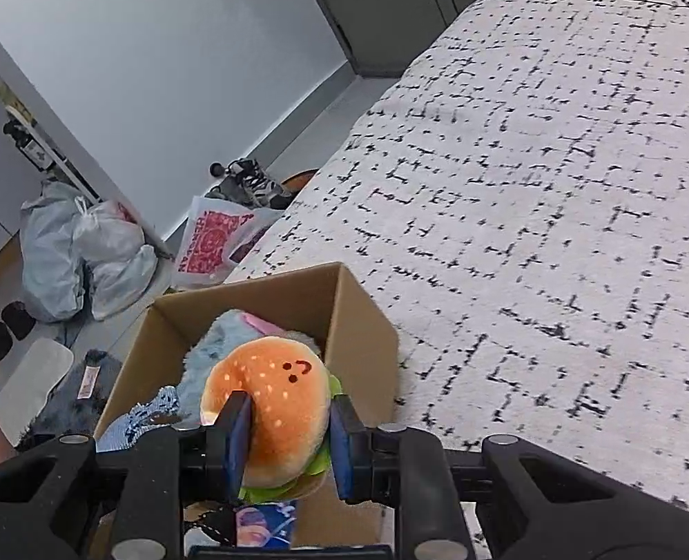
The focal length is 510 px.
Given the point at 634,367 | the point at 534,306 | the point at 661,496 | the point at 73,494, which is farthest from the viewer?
the point at 534,306

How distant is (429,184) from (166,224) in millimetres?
1097

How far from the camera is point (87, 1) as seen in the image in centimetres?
103.2

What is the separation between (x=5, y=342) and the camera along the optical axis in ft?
4.996

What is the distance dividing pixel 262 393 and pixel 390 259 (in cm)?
28.0

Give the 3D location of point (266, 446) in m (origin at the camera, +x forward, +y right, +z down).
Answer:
(0.126, -0.019, 0.043)

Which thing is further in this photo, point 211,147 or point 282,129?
point 282,129

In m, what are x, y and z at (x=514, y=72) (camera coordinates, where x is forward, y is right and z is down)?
(0.486, 0.181, -0.213)

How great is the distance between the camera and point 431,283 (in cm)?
36.9

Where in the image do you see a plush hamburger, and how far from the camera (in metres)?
[273, 404], 0.131 metres

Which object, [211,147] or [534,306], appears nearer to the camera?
[534,306]

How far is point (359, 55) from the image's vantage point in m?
1.650

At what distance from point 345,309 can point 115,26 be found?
3.992 ft

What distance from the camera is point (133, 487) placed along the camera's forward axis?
68 millimetres

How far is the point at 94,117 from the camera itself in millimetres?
1145

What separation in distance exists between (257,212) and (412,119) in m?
0.746

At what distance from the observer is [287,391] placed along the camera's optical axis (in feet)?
0.437

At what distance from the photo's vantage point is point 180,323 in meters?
0.347
